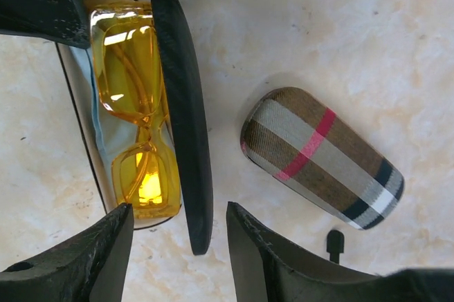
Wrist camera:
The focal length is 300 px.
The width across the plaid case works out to 0.059 m.
